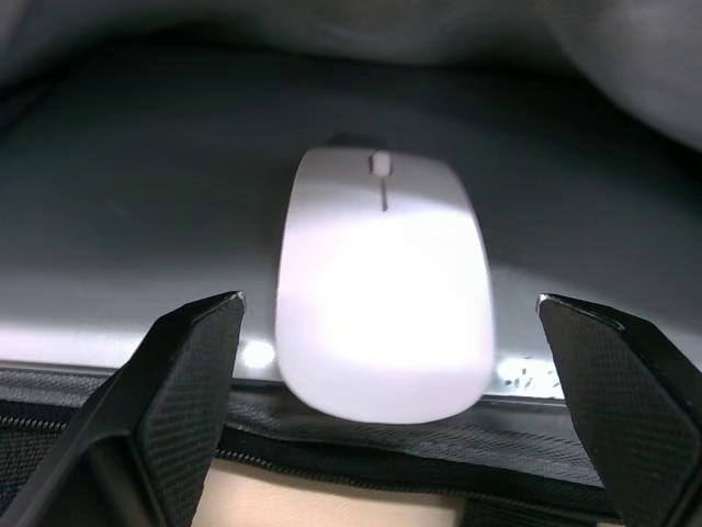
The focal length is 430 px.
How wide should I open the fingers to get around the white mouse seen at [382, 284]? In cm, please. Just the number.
5.7
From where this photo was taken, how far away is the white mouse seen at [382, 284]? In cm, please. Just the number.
11.4
